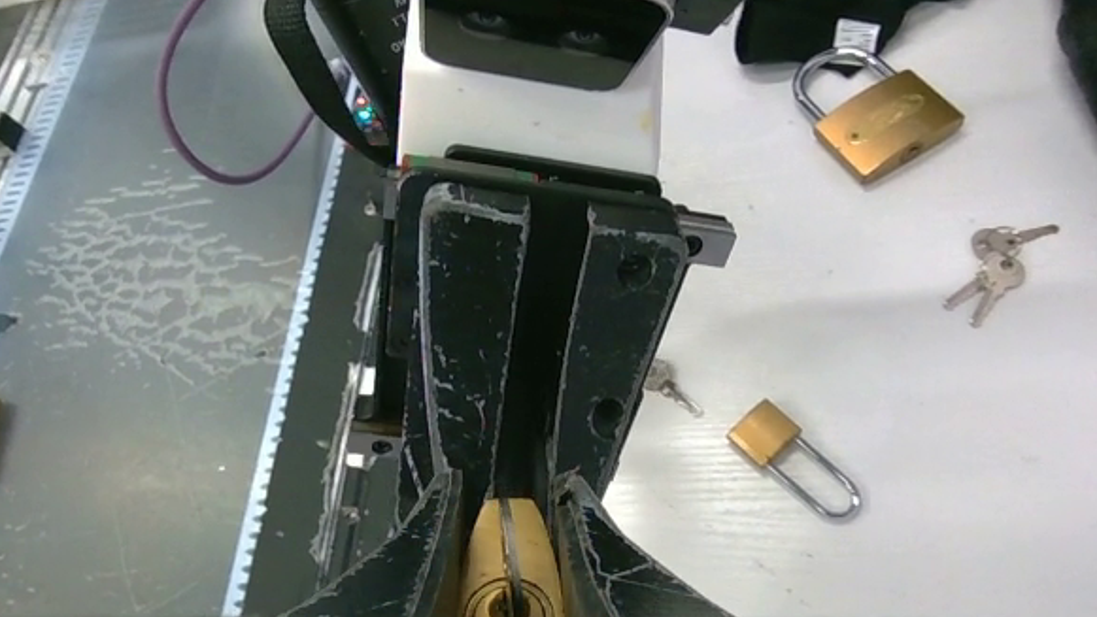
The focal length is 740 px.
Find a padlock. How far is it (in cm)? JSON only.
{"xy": [890, 123], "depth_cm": 43.3}
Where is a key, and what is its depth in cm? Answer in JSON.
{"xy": [680, 397], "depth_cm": 42.2}
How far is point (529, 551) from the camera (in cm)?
11.3
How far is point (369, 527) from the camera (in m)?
0.449
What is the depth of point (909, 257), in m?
0.415
